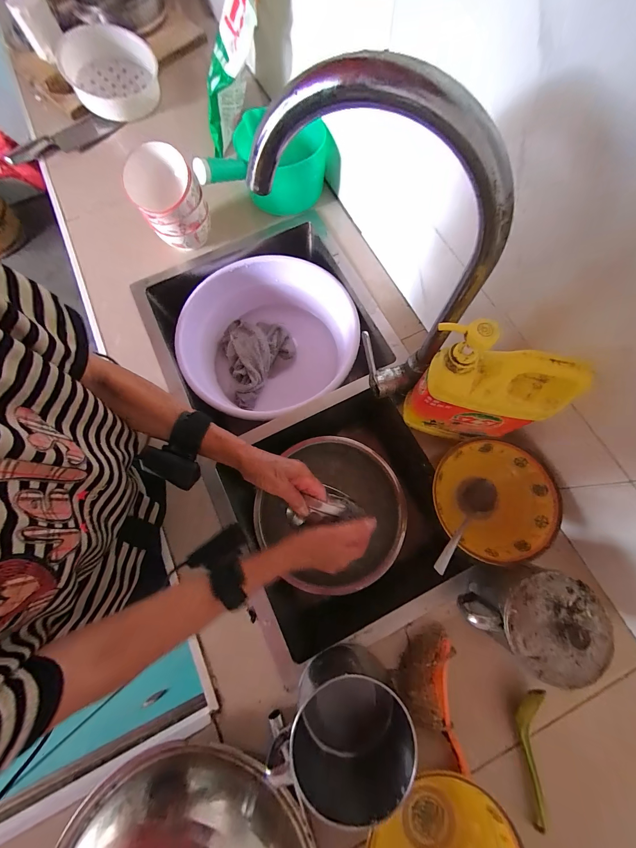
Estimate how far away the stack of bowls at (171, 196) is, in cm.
57.1
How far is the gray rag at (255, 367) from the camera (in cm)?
69.7
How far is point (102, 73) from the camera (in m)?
0.684
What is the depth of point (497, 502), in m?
0.419
